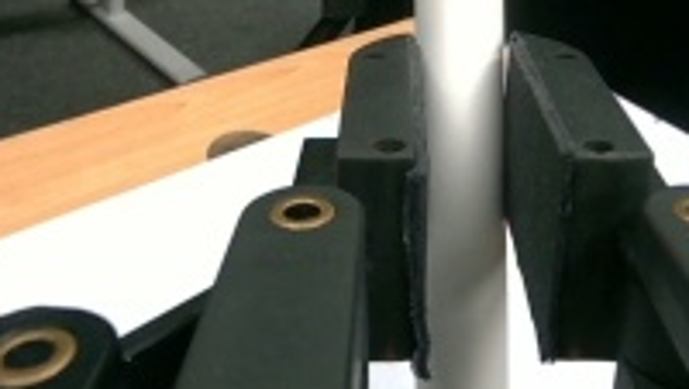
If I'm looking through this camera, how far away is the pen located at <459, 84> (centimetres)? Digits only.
9.0

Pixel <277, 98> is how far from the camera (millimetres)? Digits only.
504

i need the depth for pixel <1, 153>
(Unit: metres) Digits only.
0.428

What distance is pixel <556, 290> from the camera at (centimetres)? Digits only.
7.9

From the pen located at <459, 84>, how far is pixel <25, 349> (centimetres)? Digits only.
5.5

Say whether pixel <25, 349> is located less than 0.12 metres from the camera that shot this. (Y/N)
Y

